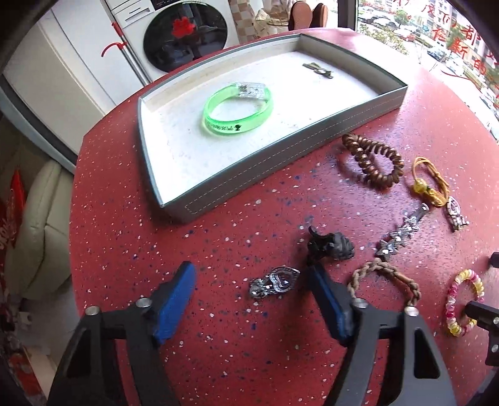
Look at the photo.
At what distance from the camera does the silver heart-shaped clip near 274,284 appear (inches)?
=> ~4.6 in
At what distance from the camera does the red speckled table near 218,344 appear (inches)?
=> ~4.4 in
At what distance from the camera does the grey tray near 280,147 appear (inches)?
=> ~5.0 in
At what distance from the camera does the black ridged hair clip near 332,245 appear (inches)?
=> ~3.9 in
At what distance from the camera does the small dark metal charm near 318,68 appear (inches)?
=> ~7.9 in
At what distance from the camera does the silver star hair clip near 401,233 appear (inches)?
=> ~4.3 in
